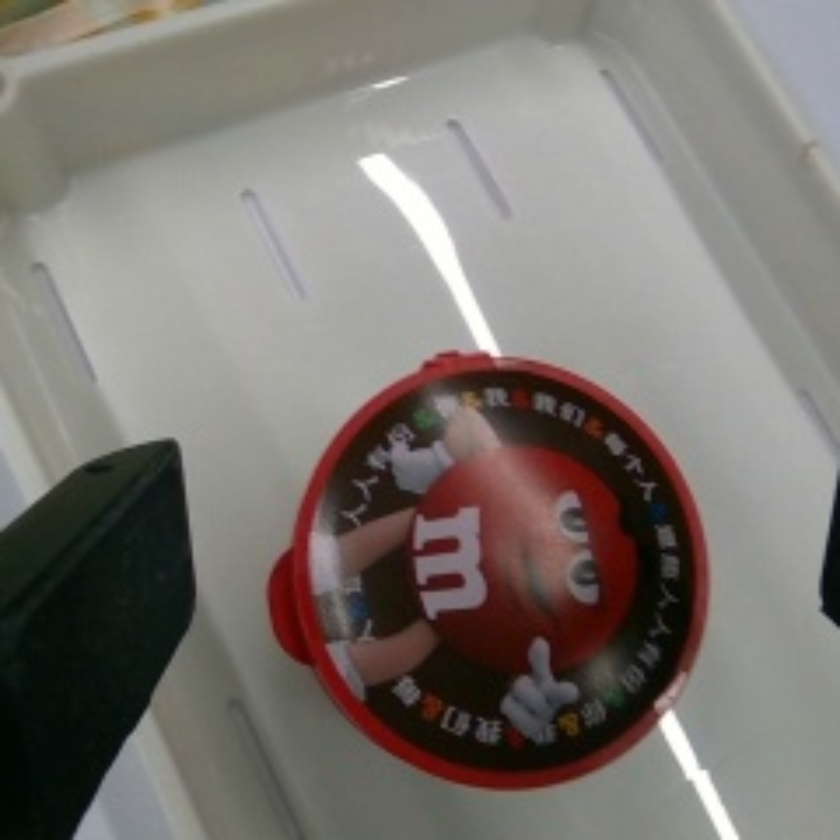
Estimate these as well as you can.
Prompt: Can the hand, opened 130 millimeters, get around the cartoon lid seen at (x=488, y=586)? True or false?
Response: true

